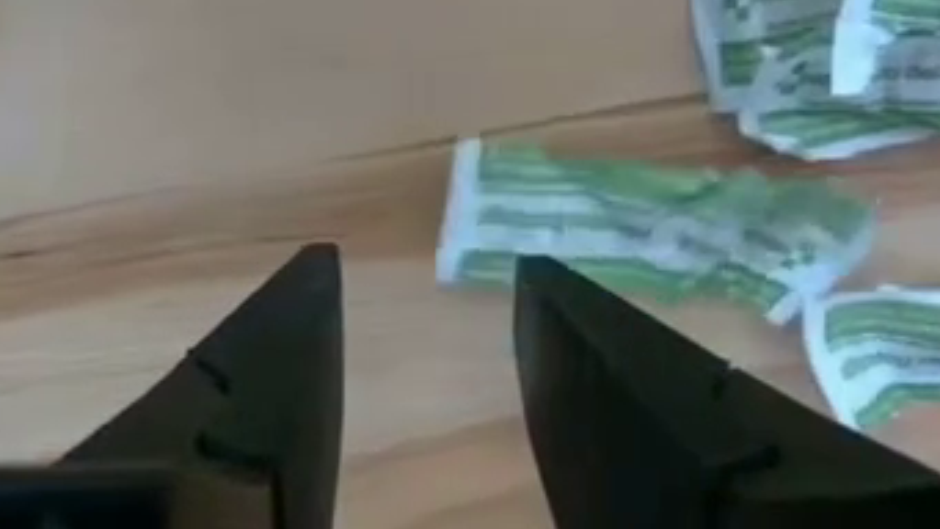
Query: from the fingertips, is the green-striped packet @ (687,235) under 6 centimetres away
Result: yes
